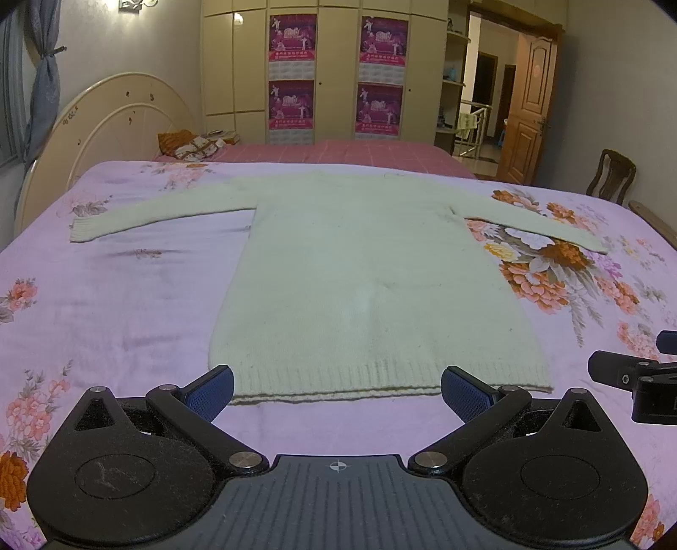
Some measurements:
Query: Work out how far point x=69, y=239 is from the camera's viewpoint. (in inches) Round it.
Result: 16in.
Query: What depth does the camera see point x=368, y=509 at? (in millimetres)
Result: 52mm.
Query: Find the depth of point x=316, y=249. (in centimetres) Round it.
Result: 44cm.
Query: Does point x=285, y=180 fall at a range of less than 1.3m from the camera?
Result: Yes.
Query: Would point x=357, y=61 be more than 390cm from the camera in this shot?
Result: No.
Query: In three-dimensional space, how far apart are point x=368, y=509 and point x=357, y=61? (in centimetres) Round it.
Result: 290cm.
